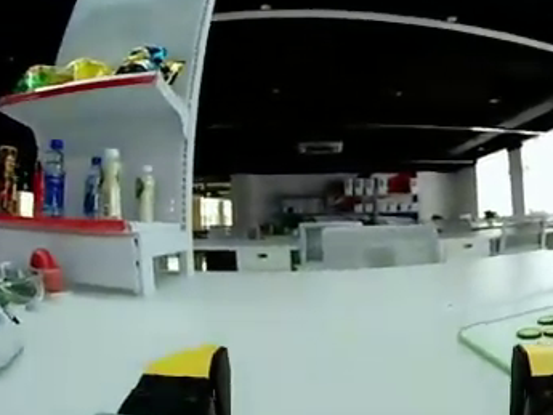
Question: So which is further, the surface at column 274, row 372 or the surface at column 127, row 140?
Answer: surface at column 127, row 140

Question: Compare the surface at column 242, row 257 with the surface at column 324, row 386: which one is closer to the camera?
Answer: surface at column 324, row 386

Question: How much farther from the viewer is the surface at column 153, row 252 than the surface at column 472, row 318 (cm)? Just the number.
Answer: 34.1

Question: Guess how far the surface at column 459, row 346 is from the lens. Use cm. Just the number.
Answer: 34.6

Question: Can you estimate how far the surface at column 472, row 318 is from the surface at column 127, row 140 (cm)? Just the number.
Answer: 108.1

